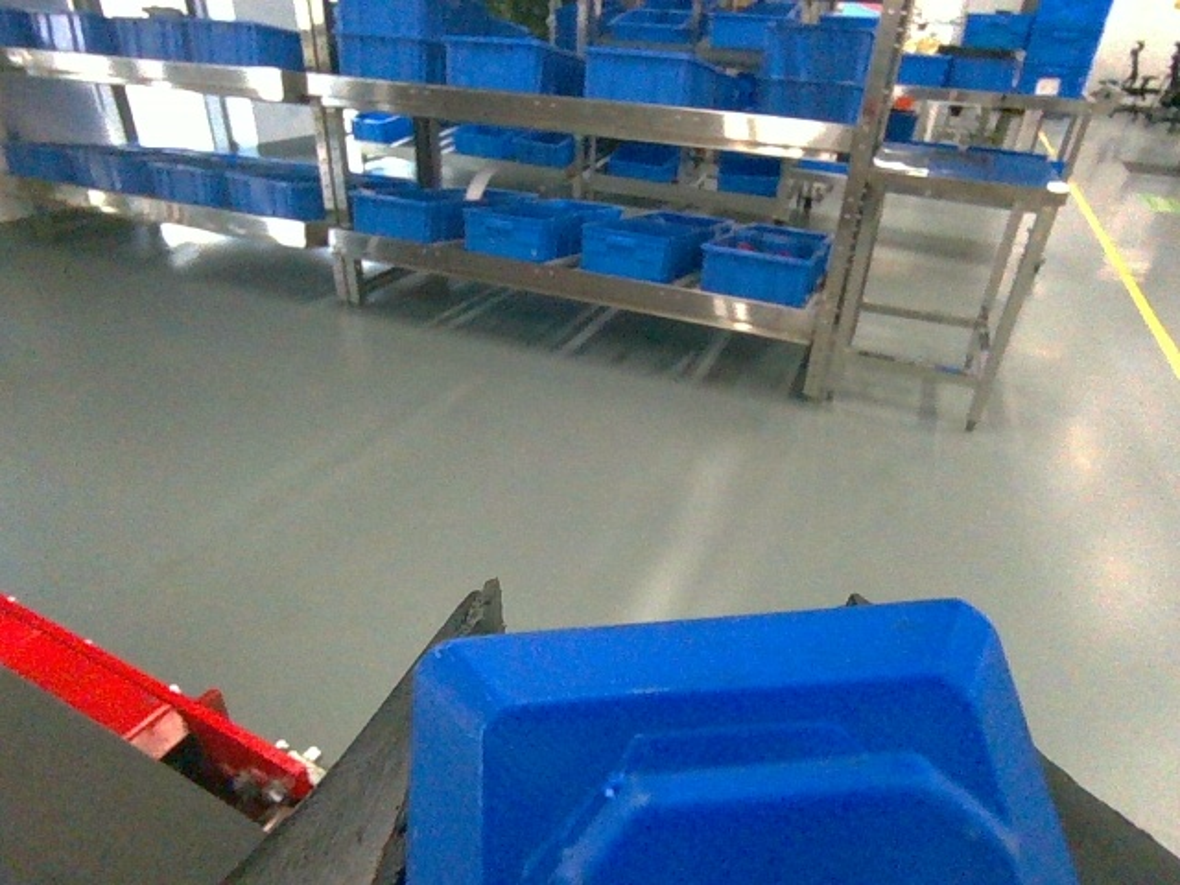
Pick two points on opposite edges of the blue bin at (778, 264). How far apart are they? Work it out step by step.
Physical span ≈ 40.3 cm
Opposite edges: (706, 251), (823, 273)
Span in the image = √((823 − 706)² + (273 − 251)²) = 119 px
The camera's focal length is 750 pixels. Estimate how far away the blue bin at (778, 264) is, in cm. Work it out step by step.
Depth = focal length × physical span / span in the image = 750 × 40.3 / 119 = 254.0 cm
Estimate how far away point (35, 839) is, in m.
0.379
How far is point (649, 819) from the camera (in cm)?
5.4
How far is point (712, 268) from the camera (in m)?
2.444
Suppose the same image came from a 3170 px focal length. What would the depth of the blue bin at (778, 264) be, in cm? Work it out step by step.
Depth = focal length × physical span / span in the image = 3170 × 40.3 / 119 = 1073.5 cm
